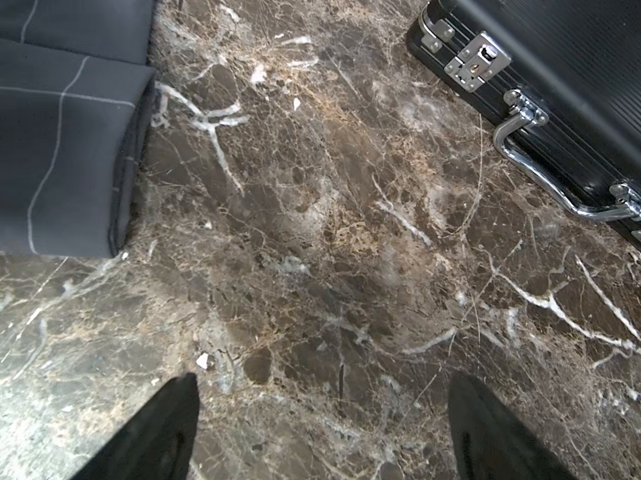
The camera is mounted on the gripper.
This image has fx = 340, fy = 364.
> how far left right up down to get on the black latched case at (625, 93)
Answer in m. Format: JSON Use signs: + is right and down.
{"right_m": 0.216, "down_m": -0.040}
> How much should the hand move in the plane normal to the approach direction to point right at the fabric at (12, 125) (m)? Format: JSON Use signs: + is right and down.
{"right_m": -0.164, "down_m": -0.038}
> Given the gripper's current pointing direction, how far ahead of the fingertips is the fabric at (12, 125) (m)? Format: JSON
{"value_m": 0.112}
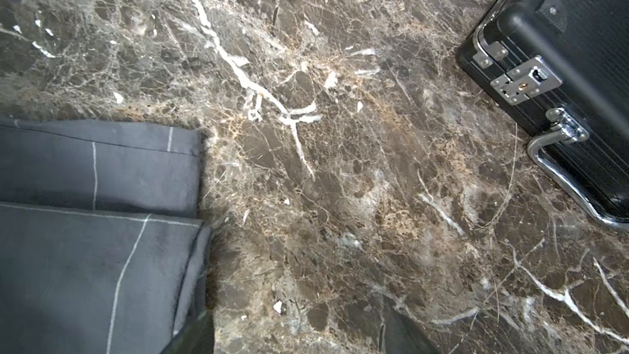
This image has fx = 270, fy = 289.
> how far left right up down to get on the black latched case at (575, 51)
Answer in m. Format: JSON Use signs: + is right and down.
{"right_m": 0.199, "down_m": -0.070}
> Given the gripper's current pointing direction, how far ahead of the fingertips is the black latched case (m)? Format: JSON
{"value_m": 0.150}
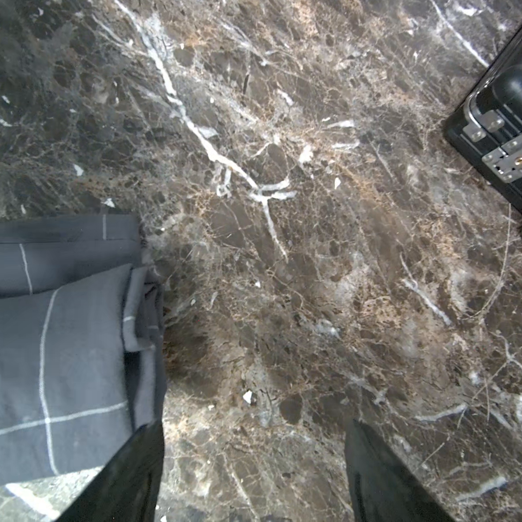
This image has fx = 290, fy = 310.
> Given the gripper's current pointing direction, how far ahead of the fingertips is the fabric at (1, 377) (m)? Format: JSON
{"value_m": 0.035}
